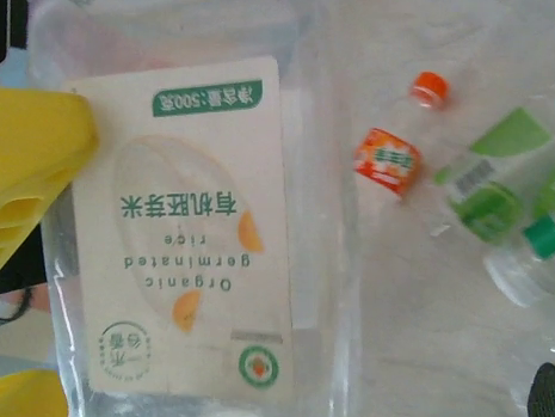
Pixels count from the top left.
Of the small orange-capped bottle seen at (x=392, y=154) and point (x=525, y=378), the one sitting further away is the small orange-capped bottle seen at (x=392, y=154).
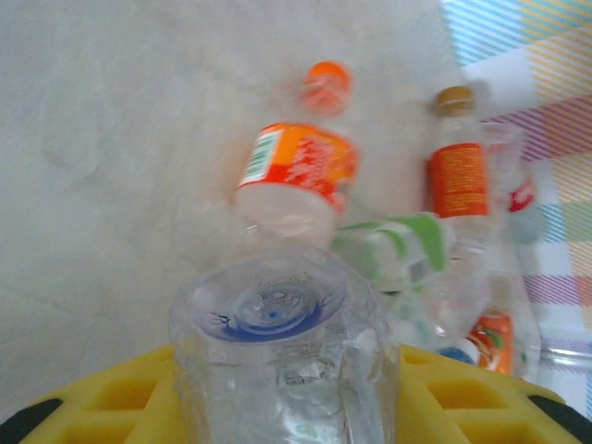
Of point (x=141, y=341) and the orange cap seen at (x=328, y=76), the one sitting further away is the orange cap seen at (x=328, y=76).
